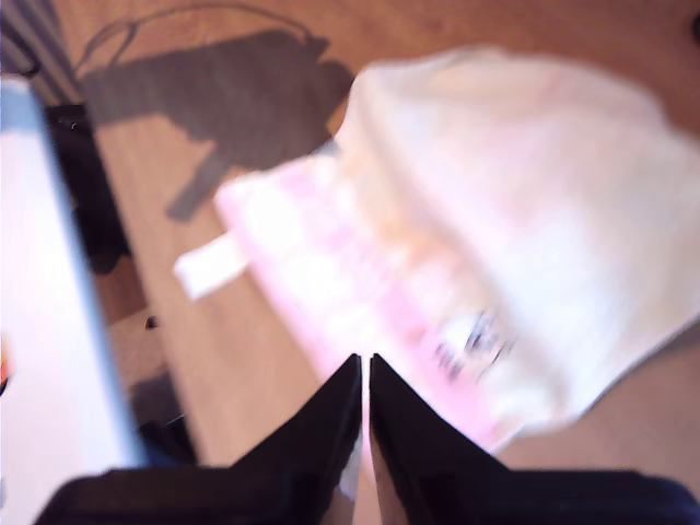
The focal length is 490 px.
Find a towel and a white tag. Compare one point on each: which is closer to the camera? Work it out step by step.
Towel: at (492, 219), depth ≈ 27.1 cm
White tag: at (213, 264), depth ≈ 30.4 cm
Depths: 27.1 < 30.4
Answer: towel
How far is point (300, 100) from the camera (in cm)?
37.2
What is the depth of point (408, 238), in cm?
29.7
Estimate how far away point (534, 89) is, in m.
0.299
